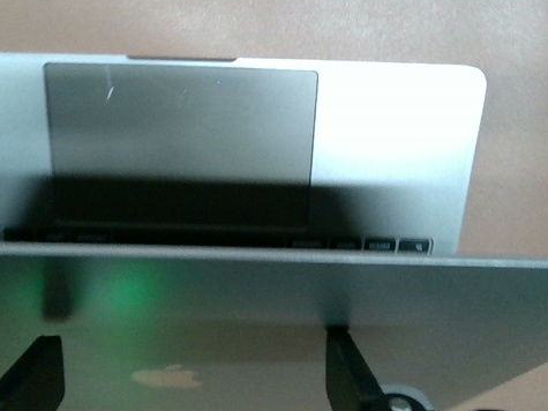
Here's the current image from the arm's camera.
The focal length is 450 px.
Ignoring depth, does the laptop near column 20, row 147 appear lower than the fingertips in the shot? no
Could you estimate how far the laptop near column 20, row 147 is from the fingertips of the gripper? 141 mm
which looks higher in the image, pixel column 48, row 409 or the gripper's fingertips the gripper's fingertips
